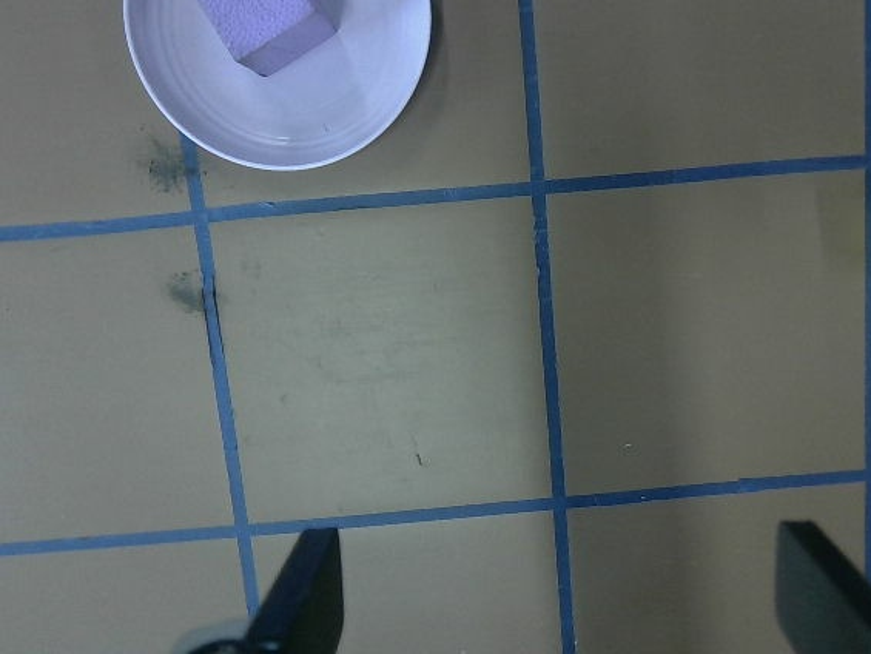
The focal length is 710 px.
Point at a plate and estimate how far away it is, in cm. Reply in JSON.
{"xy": [327, 105], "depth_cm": 48.9}
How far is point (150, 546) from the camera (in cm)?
53.7
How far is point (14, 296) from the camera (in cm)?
50.7
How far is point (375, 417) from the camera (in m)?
0.527
